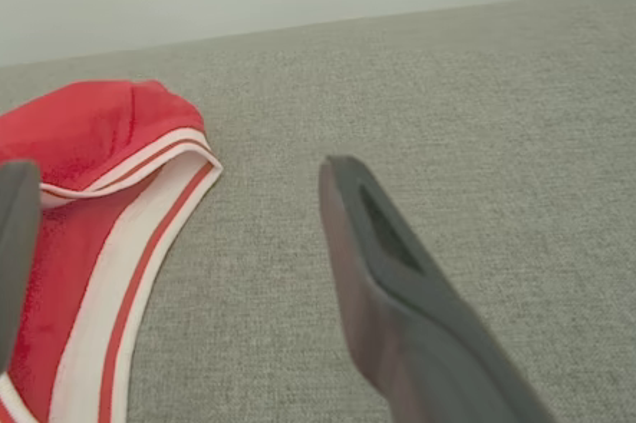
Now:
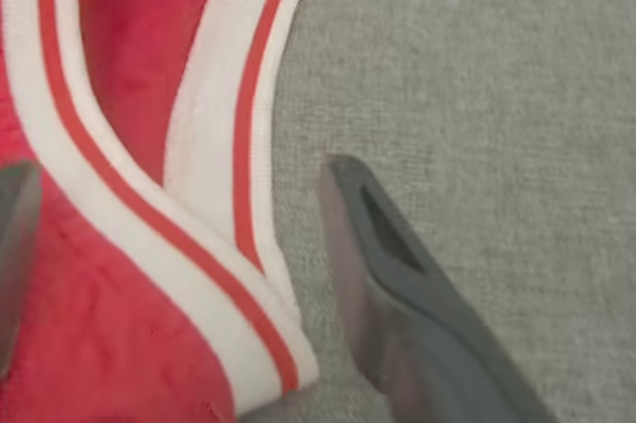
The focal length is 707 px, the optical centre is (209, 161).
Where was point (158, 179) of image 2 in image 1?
[43, 419]
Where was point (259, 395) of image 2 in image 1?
out of view
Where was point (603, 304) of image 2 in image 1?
out of view
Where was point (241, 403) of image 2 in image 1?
out of view
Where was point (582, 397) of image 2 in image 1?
out of view
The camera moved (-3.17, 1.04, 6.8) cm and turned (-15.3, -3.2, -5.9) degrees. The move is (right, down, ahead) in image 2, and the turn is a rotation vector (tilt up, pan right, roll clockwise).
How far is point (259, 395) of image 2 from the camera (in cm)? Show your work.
In image 1: out of view, so can't triangulate
Depth ≈ 10.8 cm
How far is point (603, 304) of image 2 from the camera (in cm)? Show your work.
In image 1: out of view, so can't triangulate
Depth ≈ 12.3 cm
